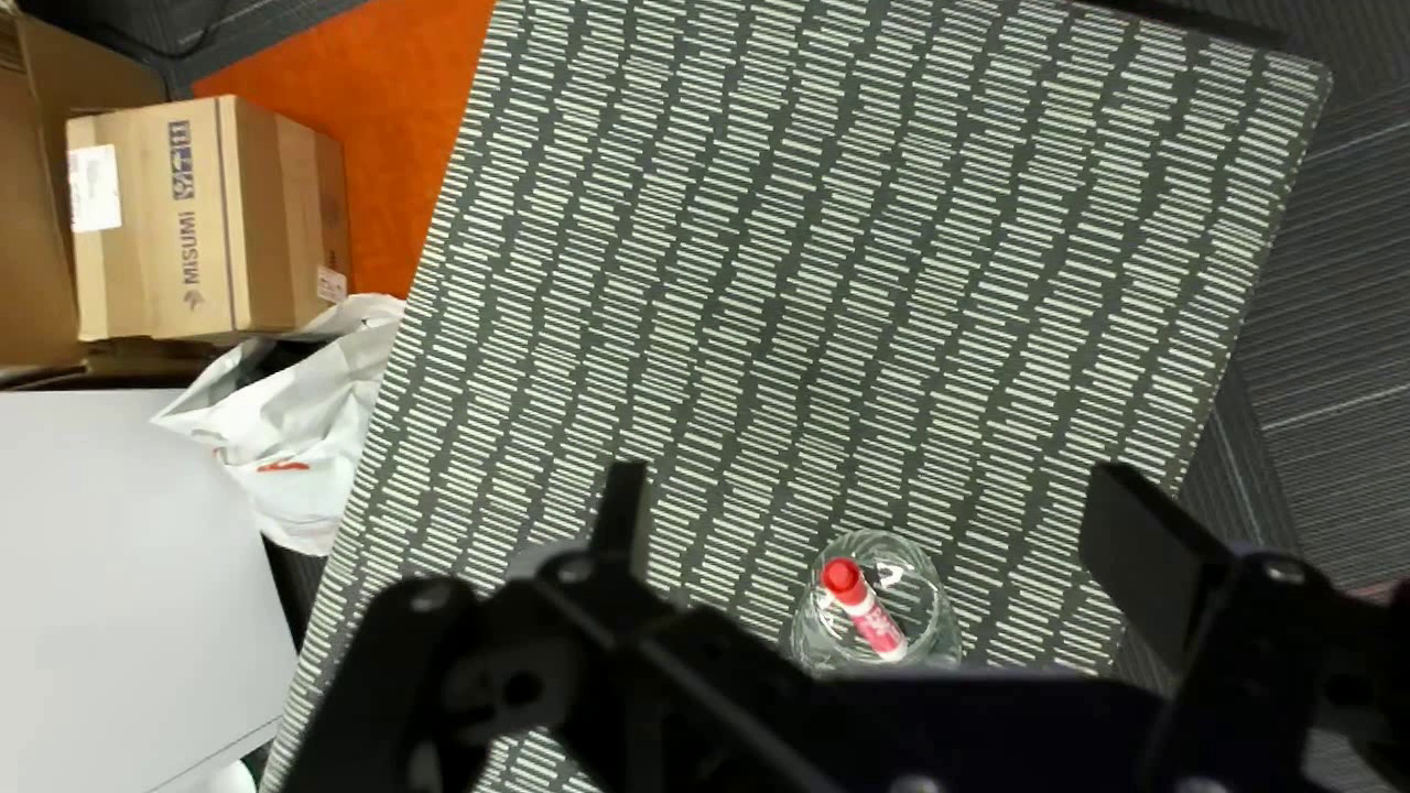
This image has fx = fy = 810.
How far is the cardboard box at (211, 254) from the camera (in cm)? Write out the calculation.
Real size: about 28.8 cm
Edges: (201, 100), (217, 338)
Size in pixels = sqrt((217 - 201)^2 + (338 - 100)^2) = 239 px
Distance = focal length * real size / size in pixels = 810 * 28.8 / 239 = 97.6 cm
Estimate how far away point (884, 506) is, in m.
0.47
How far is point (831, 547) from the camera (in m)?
0.47
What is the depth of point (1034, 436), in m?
0.46
